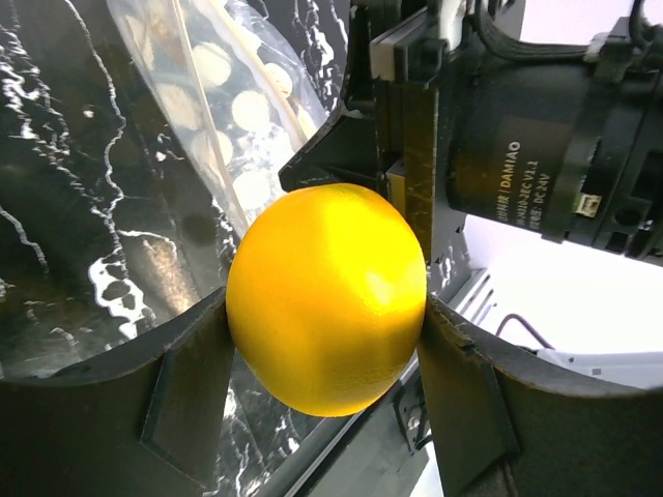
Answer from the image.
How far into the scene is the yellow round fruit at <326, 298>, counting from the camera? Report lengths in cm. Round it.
About 11 cm.
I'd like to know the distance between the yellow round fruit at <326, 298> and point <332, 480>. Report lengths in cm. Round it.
About 32 cm.
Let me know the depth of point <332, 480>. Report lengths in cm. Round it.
37 cm, roughly.
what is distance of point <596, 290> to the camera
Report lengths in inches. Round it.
Close to 27 in.
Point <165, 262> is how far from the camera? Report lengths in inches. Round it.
It's 11 in away.
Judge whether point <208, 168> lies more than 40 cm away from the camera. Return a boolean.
false
